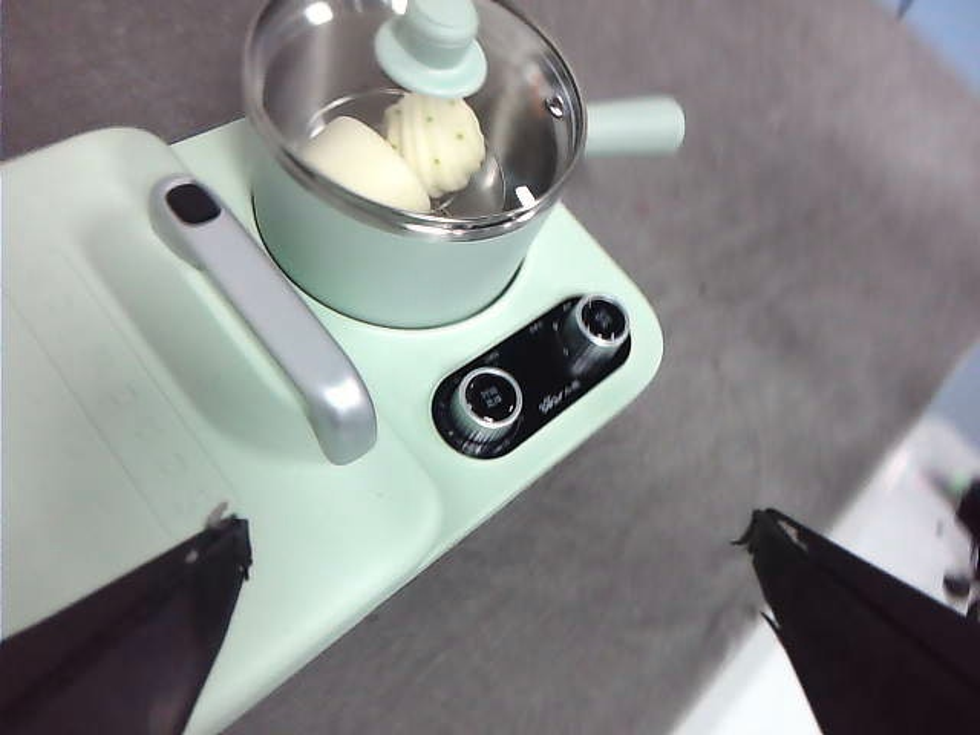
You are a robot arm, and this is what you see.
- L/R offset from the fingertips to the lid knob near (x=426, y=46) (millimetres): left: 32
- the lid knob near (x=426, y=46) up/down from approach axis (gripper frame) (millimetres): up: 94
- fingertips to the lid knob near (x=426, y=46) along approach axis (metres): 0.210
